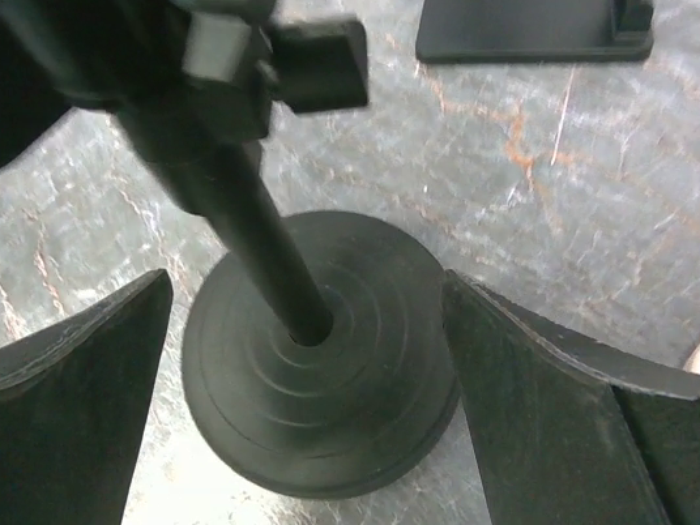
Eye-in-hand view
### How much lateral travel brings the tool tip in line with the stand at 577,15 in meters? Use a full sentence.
For the fingers to line up with the stand at 577,15, the hand should shift 0.141 m to the right.

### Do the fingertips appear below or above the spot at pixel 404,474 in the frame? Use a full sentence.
The fingertips appear above the spot at pixel 404,474 in the frame.

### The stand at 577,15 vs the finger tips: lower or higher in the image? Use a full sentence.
In the image, the stand at 577,15 appears higher than the finger tips.

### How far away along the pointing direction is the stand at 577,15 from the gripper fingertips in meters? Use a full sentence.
The remaining forward travel before the fingers are even with the stand at 577,15 is 0.167 m.

